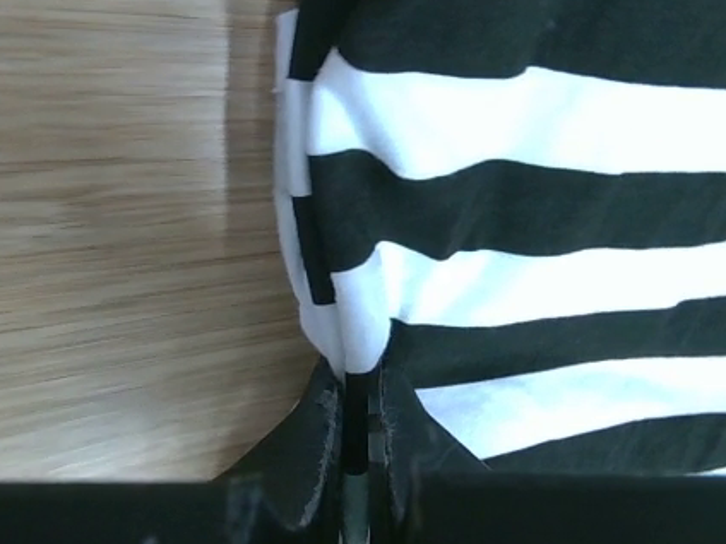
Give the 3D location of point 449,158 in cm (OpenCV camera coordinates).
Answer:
(1.5, -2.0, 11.8)

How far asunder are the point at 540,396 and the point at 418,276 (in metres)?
0.05

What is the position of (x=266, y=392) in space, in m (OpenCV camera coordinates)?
(-0.022, 0.027, 0.152)

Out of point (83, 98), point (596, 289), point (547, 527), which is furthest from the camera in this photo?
point (596, 289)

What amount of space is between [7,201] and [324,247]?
52mm

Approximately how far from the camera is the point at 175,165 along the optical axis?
0.12 metres

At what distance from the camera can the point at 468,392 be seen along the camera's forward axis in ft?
0.50

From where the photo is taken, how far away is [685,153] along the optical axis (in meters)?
0.14

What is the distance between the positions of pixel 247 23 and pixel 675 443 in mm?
156

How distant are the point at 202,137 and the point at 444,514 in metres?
0.10

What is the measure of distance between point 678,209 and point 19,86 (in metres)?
0.13

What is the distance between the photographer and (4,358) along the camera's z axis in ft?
0.39

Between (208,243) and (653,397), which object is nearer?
(208,243)

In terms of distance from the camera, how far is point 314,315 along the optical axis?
0.420ft

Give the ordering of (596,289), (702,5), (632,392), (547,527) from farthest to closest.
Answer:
(632,392) → (596,289) → (702,5) → (547,527)

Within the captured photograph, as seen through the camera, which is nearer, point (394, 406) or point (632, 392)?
point (394, 406)

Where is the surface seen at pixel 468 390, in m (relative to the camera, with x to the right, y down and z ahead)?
(0.024, 0.027, 0.154)

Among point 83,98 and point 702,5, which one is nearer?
point 83,98

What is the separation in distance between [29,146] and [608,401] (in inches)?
5.55

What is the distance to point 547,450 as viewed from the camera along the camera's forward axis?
0.17 metres

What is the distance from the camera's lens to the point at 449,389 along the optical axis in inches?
5.96

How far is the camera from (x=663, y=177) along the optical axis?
141 mm

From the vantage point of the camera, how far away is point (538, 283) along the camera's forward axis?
143 millimetres
